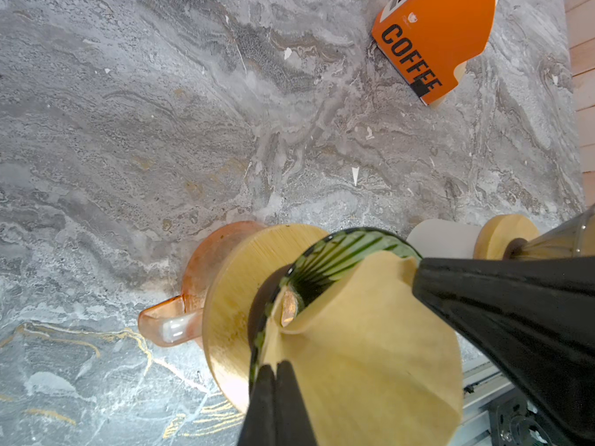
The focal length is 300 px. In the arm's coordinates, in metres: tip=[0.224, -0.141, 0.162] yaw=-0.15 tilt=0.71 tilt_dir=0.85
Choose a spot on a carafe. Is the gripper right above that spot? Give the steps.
Carafe: pixel (197, 259)
Spot straight below the gripper: (224, 336)
Error right in the image ≈ 0.003 m
Error up in the image ≈ 0.032 m
Image right, in the arm's axes = (cos(yaw), sin(yaw)) = (cos(-0.15), sin(-0.15)) = (0.989, -0.149)
Image up, in the arm's axes = (-sin(yaw), cos(yaw)) = (0.149, 0.989)
Move = error right × image right + error up × image up = 0.003 × (0.989, -0.149) + 0.032 × (0.149, 0.989) = (0.008, 0.031) m
Goal = tip + move = (0.224, -0.141) + (0.008, 0.031) = (0.232, -0.110) m
Distance to move = √(0.008² + 0.031²) = 0.032 m
Lined up (within 0.02 m)? 0.032 ≥ 0.02, so no
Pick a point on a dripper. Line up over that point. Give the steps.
Dripper: pixel (337, 253)
Spot straight below the gripper: (224, 336)
Error right in the image ≈ 0.034 m
Error up in the image ≈ 0.036 m
Image right, in the arm's axes = (cos(yaw), sin(yaw)) = (cos(-0.15), sin(-0.15)) = (0.989, -0.149)
Image up, in the arm's axes = (-sin(yaw), cos(yaw)) = (0.149, 0.989)
Move = error right × image right + error up × image up = 0.034 × (0.989, -0.149) + 0.036 × (0.149, 0.989) = (0.039, 0.031) m
Goal = tip + move = (0.224, -0.141) + (0.039, 0.031) = (0.263, -0.110) m
Distance to move = √(0.039² + 0.031²) = 0.050 m
Lined up before the move (within 0.02 m)? 0.050 ≥ 0.02, so no
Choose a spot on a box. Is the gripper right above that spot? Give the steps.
Box: pixel (437, 21)
Spot straight below the gripper: (224, 336)
Error right in the image ≈ 0.220 m
Error up in the image ≈ 0.247 m
Image right, in the arm's axes = (cos(yaw), sin(yaw)) = (cos(-0.15), sin(-0.15)) = (0.989, -0.149)
Image up, in the arm's axes = (-sin(yaw), cos(yaw)) = (0.149, 0.989)
Move = error right × image right + error up × image up = 0.220 × (0.989, -0.149) + 0.247 × (0.149, 0.989) = (0.254, 0.212) m
Goal = tip + move = (0.224, -0.141) + (0.254, 0.212) = (0.478, 0.071) m
Distance to move = √(0.254² + 0.212²) = 0.331 m
Lined up (within 0.02 m)? 0.331 ≥ 0.02, so no
